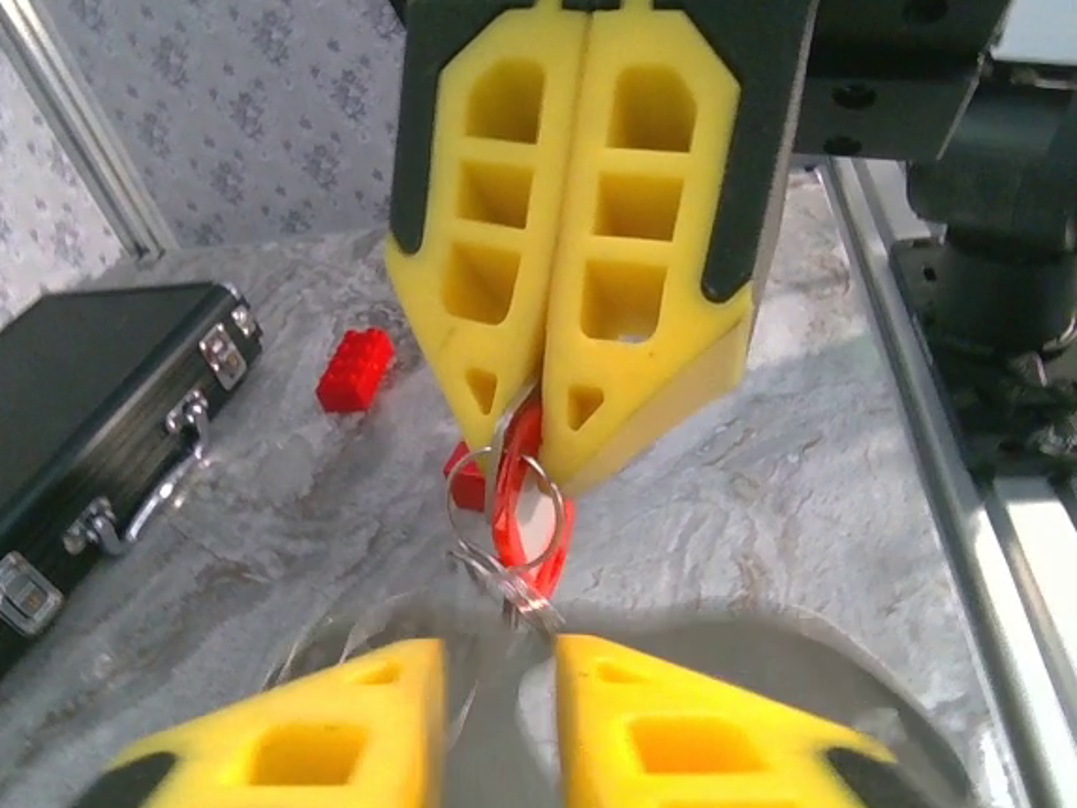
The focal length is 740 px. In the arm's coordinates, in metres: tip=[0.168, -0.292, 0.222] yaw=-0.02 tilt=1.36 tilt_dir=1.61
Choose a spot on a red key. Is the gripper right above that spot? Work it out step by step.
Red key: at (527, 495)
Going straight down, the gripper lands: below the picture
Error right in the picture ~ 0.007 m
Error up in the picture ~ 0.024 m
Picture right, in the arm's axes = (cos(yaw), sin(yaw)) = (cos(-0.02), sin(-0.02)) = (1.000, -0.020)
Picture up, in the arm's axes = (-sin(yaw), cos(yaw)) = (0.020, 1.000)
Move = error right * picture right + error up * picture up = 0.007 * (1.000, -0.020) + 0.024 * (0.020, 1.000) = (0.007, 0.024) m
Goal = tip + move = (0.168, -0.292) + (0.007, 0.024) = (0.175, -0.268) m
Distance to move = sqrt(0.007**2 + 0.024**2) = 0.025 m
Lined up (within 0.02 m)? 0.025 >= 0.02, so no
